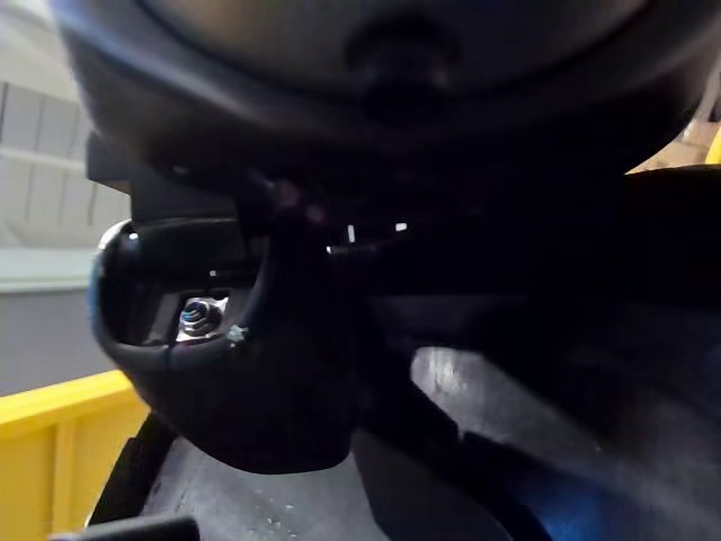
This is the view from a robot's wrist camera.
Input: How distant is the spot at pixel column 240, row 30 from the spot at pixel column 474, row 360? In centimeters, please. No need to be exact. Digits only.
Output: 7
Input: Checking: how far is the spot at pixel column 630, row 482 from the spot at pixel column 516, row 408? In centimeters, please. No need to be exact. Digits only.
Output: 2
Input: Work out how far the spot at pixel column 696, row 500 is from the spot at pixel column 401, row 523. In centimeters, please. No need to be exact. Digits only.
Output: 6
